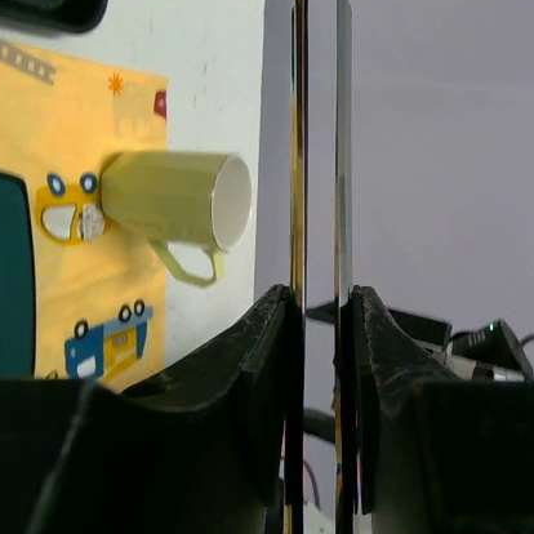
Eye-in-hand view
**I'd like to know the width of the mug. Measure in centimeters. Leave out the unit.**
11.8

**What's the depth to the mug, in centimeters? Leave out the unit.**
39.7

